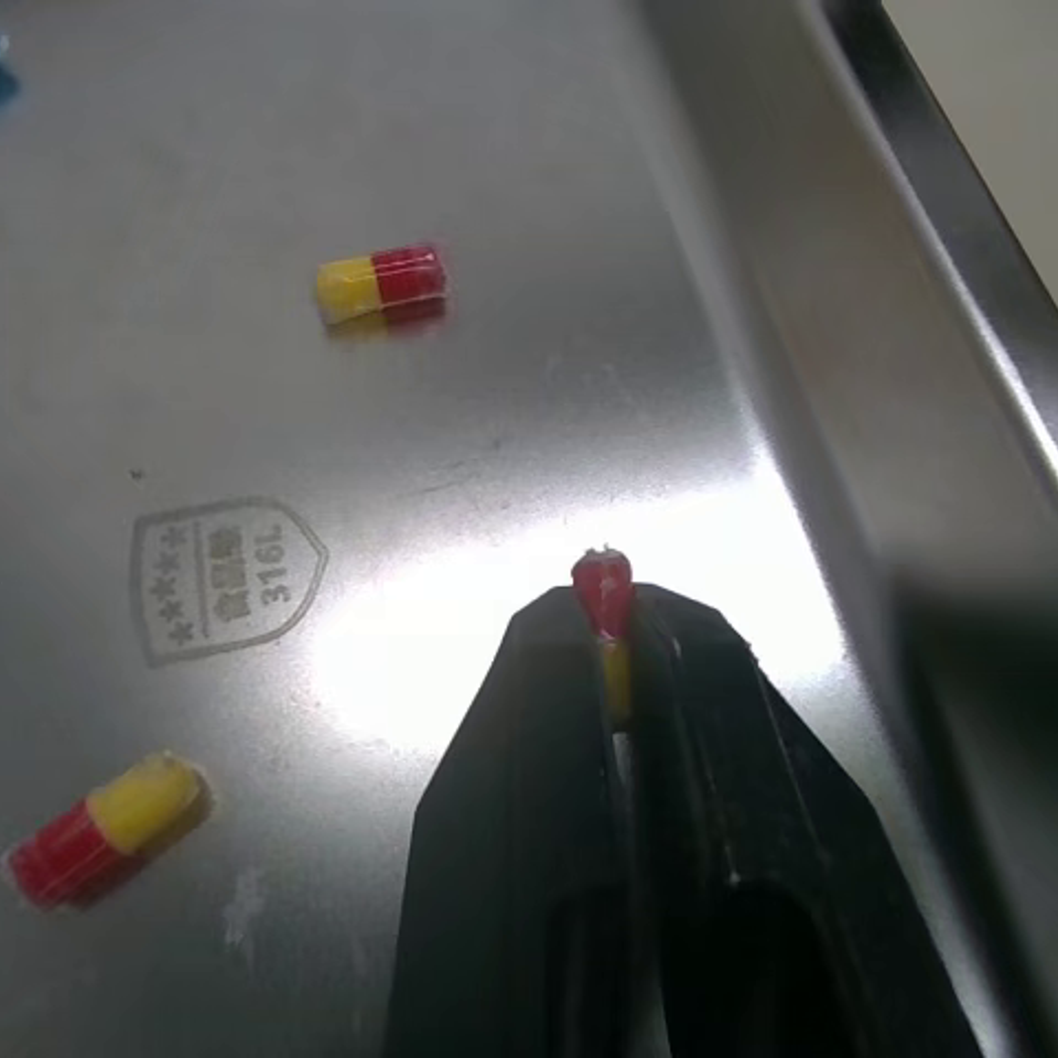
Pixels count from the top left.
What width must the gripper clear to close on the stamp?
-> 0.024 m
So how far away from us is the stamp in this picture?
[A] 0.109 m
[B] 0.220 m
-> A
